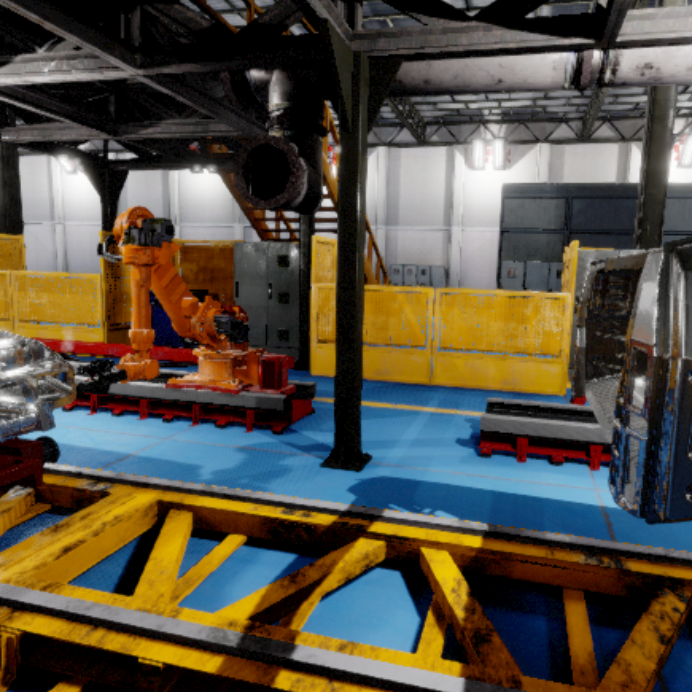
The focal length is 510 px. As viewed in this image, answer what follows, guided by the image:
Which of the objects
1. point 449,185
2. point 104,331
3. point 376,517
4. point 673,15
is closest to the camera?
point 376,517

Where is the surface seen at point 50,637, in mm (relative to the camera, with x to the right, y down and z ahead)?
(-1146, 1148, 2167)

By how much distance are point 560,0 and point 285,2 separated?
41.7ft

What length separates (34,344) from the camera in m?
4.06

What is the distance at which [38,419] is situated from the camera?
359 centimetres

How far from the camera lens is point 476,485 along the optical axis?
4032 mm

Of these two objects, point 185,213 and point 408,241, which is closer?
point 408,241

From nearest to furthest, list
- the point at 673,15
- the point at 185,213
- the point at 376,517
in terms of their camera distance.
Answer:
the point at 376,517, the point at 673,15, the point at 185,213

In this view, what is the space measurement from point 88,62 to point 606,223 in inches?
537

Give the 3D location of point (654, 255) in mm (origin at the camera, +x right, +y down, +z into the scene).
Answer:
(826, -243, 1267)

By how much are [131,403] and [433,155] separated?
2239 centimetres

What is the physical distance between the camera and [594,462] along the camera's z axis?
4371 mm

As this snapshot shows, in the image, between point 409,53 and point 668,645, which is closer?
point 668,645

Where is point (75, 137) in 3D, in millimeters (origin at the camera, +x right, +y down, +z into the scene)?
(-3699, -2906, 7625)

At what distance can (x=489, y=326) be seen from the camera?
7431 millimetres

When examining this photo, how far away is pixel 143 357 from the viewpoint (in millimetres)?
4677

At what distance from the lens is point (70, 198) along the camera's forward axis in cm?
3253

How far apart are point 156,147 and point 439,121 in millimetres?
19755

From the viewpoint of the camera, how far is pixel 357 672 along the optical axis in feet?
6.01

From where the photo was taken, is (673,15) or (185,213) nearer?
(673,15)

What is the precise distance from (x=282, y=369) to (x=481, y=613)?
377 cm

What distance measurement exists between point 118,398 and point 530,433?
15.0 ft

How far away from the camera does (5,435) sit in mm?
3394
